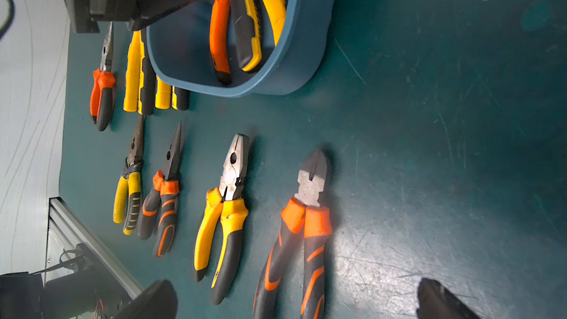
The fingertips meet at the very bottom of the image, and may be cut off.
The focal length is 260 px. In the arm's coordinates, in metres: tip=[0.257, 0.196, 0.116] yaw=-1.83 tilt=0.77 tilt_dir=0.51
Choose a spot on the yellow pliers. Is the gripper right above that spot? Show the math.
Yellow pliers: at (226, 208)
Going straight down, the gripper lands at: (376, 237)
Offset right in the picture ≈ -0.134 m
Offset up in the picture ≈ 0.010 m
Picture right, in the arm's axes = (cos(yaw), sin(yaw)) = (cos(-1.83), sin(-1.83)) = (-0.256, -0.967)
Picture up, in the arm's axes = (-sin(yaw), cos(yaw)) = (0.967, -0.256)
Move = offset right · picture right + offset up · picture up = -0.134 · (-0.256, -0.967) + 0.010 · (0.967, -0.256) = (0.044, 0.127) m
Target = tip + move = (0.257, 0.196) + (0.044, 0.127) = (0.301, 0.323) m
Distance to move = √(0.044² + 0.127²) = 0.134 m
Lined up (within 0.02 m)? 0.134 ≥ 0.02, so no
